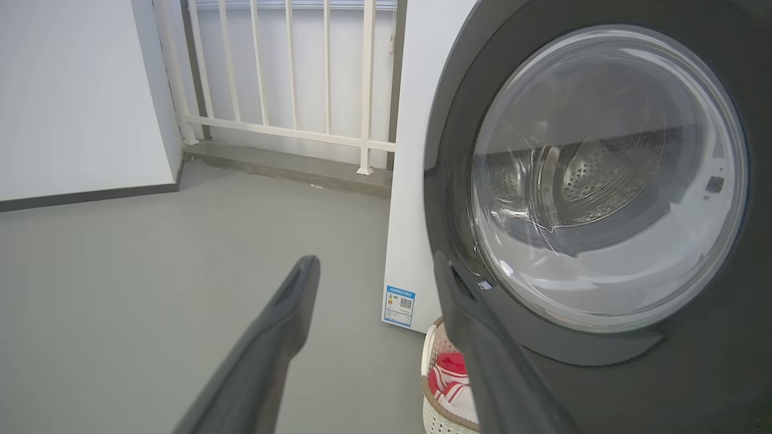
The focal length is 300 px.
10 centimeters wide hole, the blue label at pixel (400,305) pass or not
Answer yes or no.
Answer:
Yes.
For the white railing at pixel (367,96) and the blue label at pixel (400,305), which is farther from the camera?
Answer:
The white railing.
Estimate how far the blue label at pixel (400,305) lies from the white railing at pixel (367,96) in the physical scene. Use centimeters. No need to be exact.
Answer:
Around 85 centimeters.
